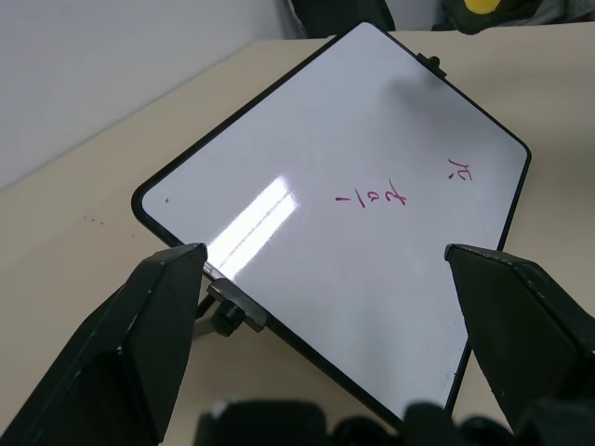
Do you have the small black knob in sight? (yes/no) yes
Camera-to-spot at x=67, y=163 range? 0.556 m
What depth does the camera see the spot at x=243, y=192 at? 0.207 m
